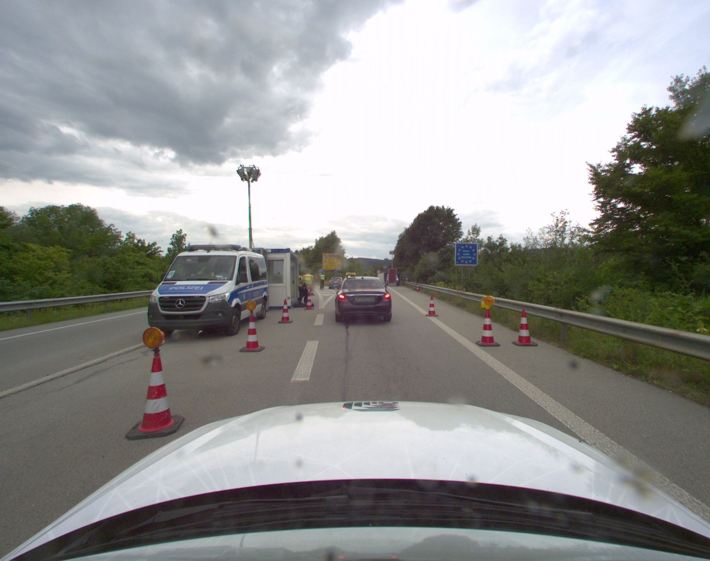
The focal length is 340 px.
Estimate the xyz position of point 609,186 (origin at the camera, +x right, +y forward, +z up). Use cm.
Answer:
(1001, 1293, 363)

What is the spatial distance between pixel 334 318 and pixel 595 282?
28.6 feet

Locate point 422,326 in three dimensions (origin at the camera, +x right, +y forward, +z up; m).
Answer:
(1.98, 9.77, -1.32)

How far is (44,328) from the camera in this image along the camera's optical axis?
35.3 ft

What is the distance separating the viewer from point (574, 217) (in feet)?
52.3

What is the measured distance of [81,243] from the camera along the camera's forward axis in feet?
104

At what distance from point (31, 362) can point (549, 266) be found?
18.6 metres

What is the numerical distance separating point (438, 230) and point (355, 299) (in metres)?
43.2

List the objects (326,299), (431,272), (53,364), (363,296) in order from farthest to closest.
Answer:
(431,272) → (326,299) → (363,296) → (53,364)

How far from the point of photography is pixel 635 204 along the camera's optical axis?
12.9 metres

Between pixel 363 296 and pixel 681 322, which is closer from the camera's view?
pixel 681 322

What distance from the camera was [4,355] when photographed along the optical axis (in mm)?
7058

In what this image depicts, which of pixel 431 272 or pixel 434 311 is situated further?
pixel 431 272

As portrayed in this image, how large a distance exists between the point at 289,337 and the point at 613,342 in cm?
680

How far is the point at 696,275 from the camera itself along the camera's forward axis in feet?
30.4

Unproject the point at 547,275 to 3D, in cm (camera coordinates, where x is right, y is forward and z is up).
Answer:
(847, 1463, 23)

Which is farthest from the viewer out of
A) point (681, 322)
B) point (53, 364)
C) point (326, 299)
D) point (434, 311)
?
point (326, 299)

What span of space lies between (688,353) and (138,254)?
3468cm

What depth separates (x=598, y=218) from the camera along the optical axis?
44.4 feet

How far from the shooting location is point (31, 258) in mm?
18221

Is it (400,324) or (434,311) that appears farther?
(434,311)

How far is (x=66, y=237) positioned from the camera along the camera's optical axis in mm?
30656

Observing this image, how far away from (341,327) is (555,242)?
1192 centimetres
